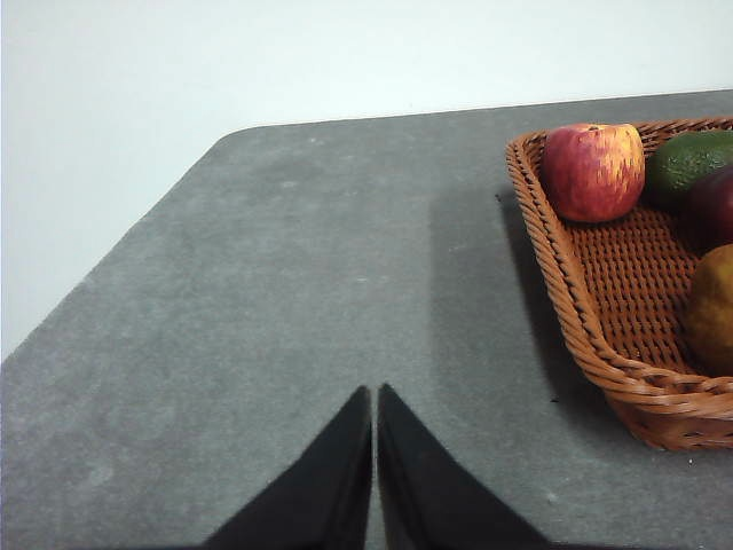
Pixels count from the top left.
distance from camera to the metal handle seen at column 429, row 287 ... Not found
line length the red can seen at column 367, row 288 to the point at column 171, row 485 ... Not found
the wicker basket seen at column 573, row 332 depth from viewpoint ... 0.23 m
